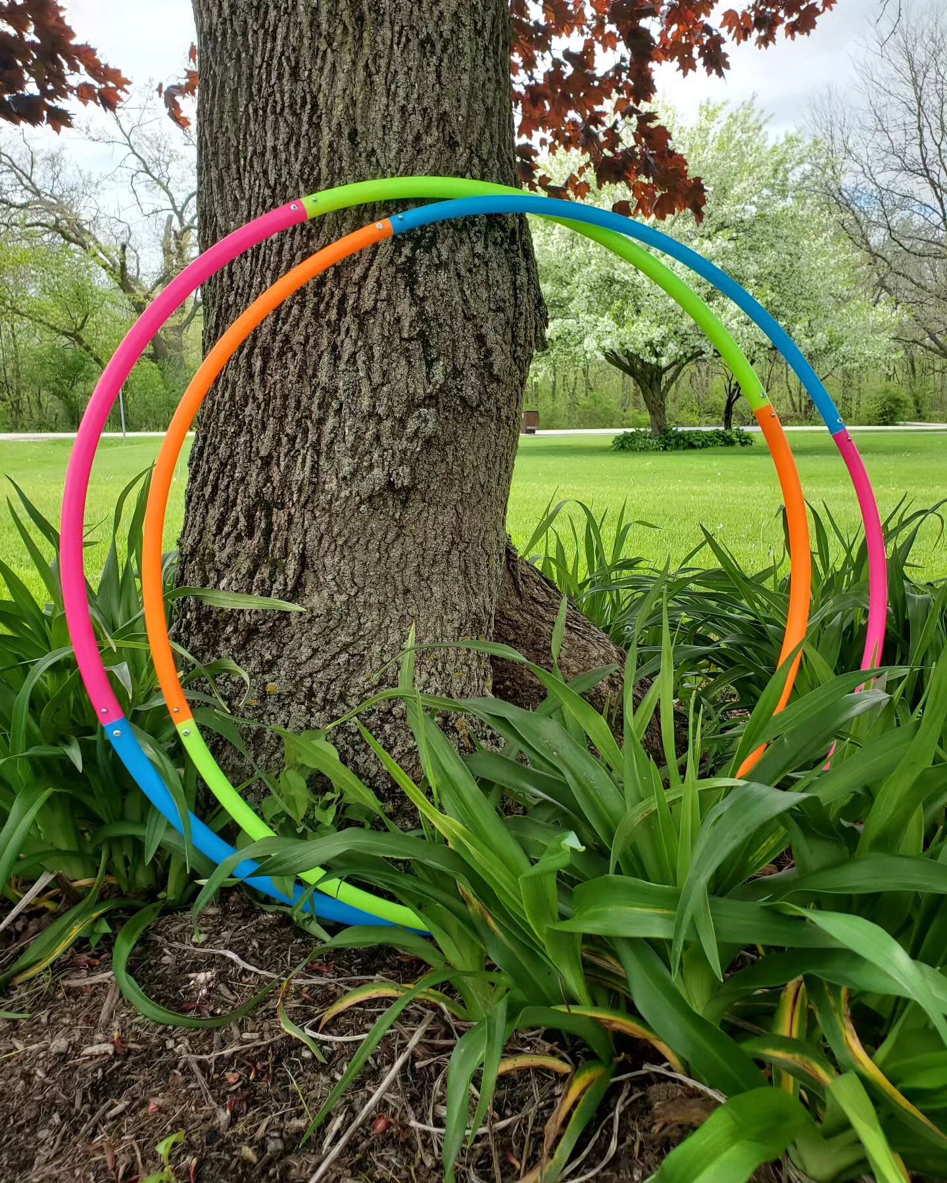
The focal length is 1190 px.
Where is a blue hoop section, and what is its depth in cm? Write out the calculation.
Pixel: (650, 240)
Edge pixels: (394, 215), (842, 421)
Apparent size = √((842 − 394)² + (421 − 215)²) = 493 px
Actual size ≈ 62.9 cm
Depth = focal length × actual size ÷ apparent size = 1190 × 62.9 ÷ 493 = 151.8 cm
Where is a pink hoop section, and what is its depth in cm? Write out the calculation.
Pixel: (100, 420)
Edge pixels: (89, 697), (270, 211)
Apparent size = √((270 − 89)² + (697 − 211)²) = 519 px
Actual size ≈ 60.0 cm
Depth = focal length × actual size ÷ apparent size = 1190 × 60.0 ÷ 519 = 137.6 cm
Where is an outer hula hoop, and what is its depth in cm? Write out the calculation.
Pixel: (109, 396)
Edge pixels: (79, 656), (600, 213)
Apparent size = √((600 − 79)² + (656 − 213)²) = 684 px
Actual size ≈ 79.5 cm
Depth = focal length × actual size ÷ apparent size = 1190 × 79.5 ÷ 684 = 138.3 cm
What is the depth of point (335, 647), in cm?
158.4
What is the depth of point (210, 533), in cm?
163.1
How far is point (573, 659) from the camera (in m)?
1.95
